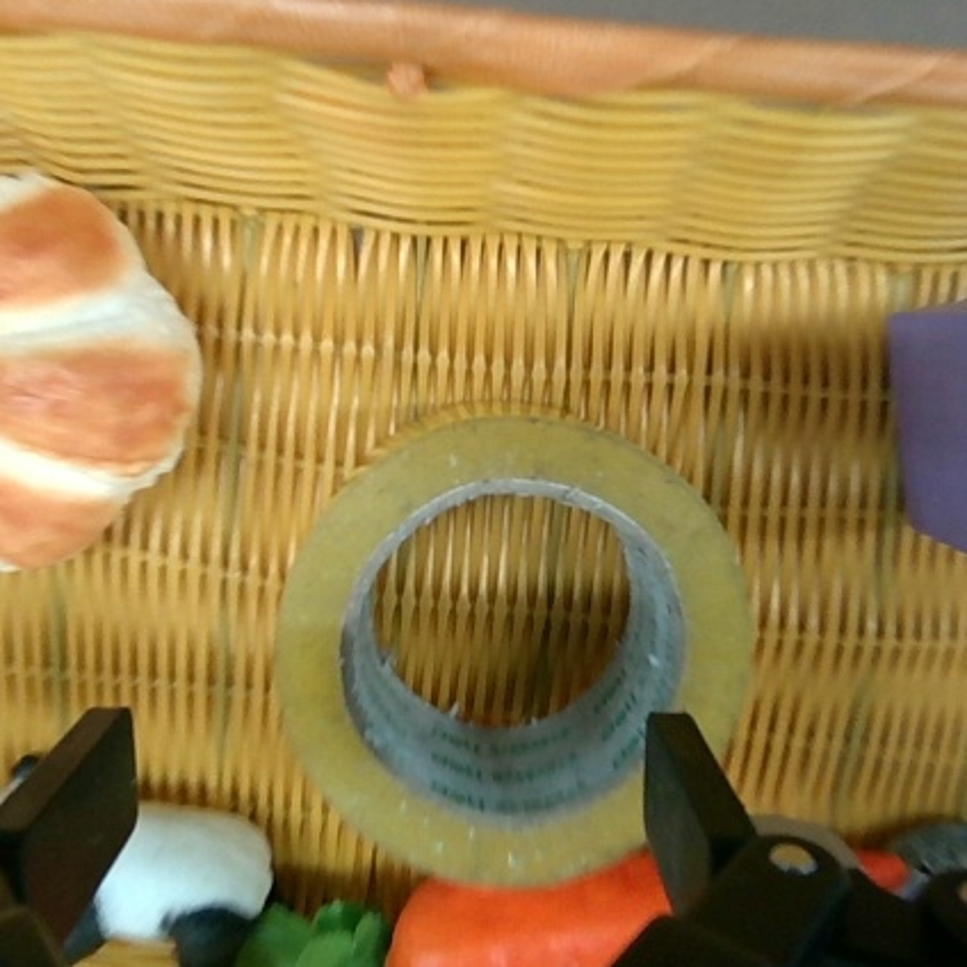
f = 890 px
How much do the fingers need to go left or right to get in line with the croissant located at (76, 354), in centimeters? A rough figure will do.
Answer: Something like 7 centimeters to the left.
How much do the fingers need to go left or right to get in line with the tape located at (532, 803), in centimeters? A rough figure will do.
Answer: Something like 3 centimeters to the right.
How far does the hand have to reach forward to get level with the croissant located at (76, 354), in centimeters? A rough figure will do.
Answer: The croissant located at (76, 354) is 4 centimeters ahead.
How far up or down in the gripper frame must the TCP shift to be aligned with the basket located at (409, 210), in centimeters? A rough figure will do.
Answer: Move 11 centimeters up.
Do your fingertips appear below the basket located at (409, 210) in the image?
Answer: Yes.
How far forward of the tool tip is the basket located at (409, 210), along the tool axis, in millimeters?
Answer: Roughly 76 millimeters ahead of the tips.
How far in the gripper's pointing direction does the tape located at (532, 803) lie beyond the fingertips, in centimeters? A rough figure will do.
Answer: Roughly 5 centimeters.
